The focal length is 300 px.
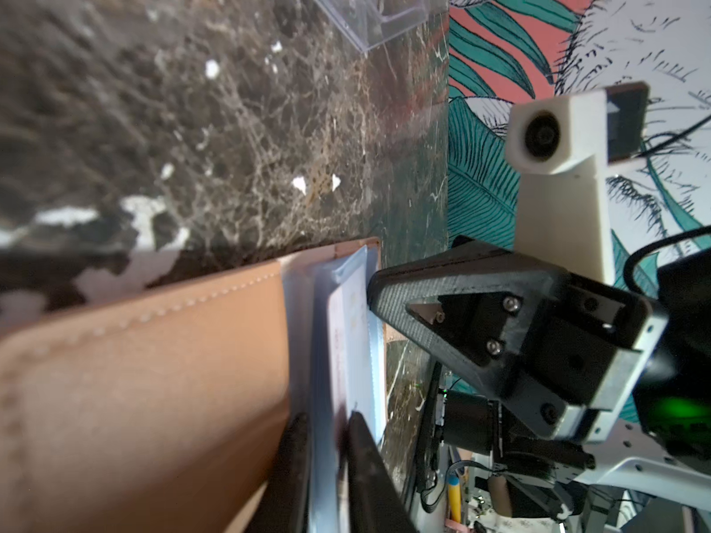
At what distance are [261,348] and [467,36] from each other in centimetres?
66.2

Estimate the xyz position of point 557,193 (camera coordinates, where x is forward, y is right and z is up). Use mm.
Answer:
(158, 99, 34)

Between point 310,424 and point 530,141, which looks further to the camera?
point 530,141

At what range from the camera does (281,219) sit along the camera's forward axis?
0.090m

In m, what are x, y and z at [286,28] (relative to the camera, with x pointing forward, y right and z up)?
(0.087, -0.021, 0.068)

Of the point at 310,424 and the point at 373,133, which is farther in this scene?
the point at 373,133

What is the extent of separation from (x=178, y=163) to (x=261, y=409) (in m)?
0.055

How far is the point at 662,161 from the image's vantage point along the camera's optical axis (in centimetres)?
51.1

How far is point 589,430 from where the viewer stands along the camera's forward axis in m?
0.138

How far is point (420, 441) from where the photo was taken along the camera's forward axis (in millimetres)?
338

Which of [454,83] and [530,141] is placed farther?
[454,83]

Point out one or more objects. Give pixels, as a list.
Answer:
- card holder [139, 392]

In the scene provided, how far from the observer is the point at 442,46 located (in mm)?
413

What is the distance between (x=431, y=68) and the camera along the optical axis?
0.342 metres

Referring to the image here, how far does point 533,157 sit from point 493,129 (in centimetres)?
48.9

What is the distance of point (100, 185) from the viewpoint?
4.4 cm

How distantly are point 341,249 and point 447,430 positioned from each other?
0.349 m

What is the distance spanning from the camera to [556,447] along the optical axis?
33.4cm
